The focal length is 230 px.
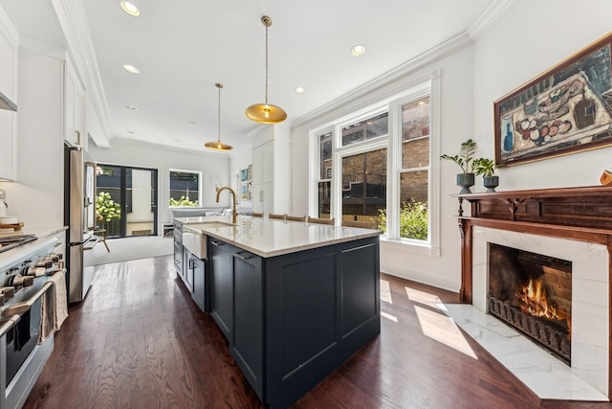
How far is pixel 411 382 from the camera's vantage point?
1416mm

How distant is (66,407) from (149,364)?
403 mm

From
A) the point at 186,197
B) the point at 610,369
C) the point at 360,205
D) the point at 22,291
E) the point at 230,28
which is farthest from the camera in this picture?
the point at 186,197

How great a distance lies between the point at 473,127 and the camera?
8.46ft

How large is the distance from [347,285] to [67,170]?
3.00m

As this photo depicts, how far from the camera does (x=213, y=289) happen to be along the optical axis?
1961mm

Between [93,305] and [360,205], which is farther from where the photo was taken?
[360,205]

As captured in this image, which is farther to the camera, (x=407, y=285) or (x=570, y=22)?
(x=407, y=285)

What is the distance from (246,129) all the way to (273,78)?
8.35 feet

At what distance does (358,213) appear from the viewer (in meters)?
4.17

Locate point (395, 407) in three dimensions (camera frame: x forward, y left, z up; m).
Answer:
(1.25, -0.49, -1.12)

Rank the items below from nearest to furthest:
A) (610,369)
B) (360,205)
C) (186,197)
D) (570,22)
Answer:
(610,369), (570,22), (360,205), (186,197)

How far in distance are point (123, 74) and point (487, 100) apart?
4.71 m

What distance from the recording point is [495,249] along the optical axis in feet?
7.20

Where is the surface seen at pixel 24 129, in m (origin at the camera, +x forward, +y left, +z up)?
(2.02, 2.52, 0.67)

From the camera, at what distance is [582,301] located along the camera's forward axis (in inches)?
56.5

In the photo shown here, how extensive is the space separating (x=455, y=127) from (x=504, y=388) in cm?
252

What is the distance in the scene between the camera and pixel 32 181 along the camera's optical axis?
2.07 meters

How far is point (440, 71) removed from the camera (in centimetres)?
282

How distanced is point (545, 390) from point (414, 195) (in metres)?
2.32

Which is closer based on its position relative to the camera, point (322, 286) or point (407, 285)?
point (322, 286)

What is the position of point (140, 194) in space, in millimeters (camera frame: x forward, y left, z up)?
(7039, 5171, 298)

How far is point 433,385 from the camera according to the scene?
1396 mm
